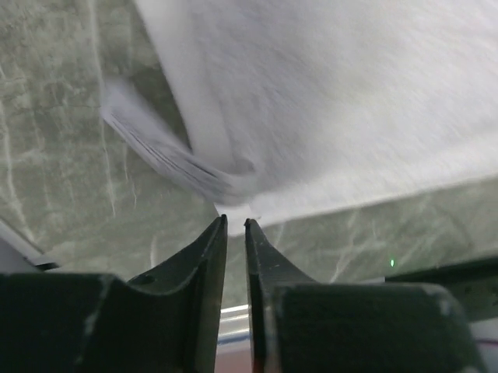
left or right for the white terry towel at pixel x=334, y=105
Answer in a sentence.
The white terry towel at pixel x=334, y=105 is positioned to the gripper's right.
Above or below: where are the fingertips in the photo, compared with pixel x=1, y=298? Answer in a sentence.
In the photo, the fingertips are above pixel x=1, y=298.
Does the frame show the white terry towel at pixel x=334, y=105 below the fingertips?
No.
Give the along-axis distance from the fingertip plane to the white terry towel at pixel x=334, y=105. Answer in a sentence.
The axial distance from the jaws to the white terry towel at pixel x=334, y=105 is 3.3 cm.
